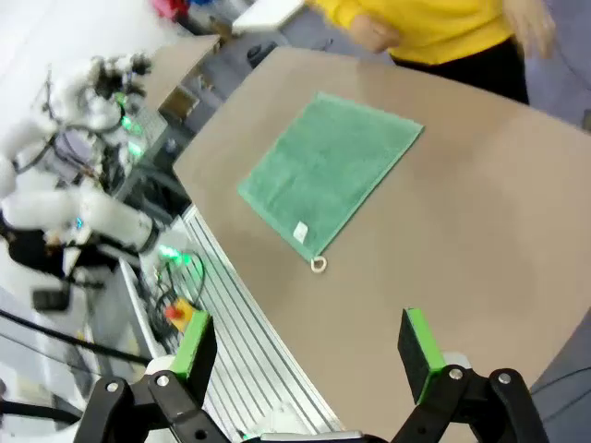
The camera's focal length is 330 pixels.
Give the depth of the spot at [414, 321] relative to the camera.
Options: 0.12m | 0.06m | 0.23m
0.12m
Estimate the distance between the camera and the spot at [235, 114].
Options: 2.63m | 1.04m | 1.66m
1.04m
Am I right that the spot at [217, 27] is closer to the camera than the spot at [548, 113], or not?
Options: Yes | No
No
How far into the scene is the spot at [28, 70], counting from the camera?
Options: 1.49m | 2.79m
2.79m
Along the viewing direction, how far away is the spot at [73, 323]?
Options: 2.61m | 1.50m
2.61m
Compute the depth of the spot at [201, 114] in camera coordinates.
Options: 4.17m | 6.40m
4.17m
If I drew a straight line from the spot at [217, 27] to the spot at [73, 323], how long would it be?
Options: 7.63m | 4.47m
4.47m
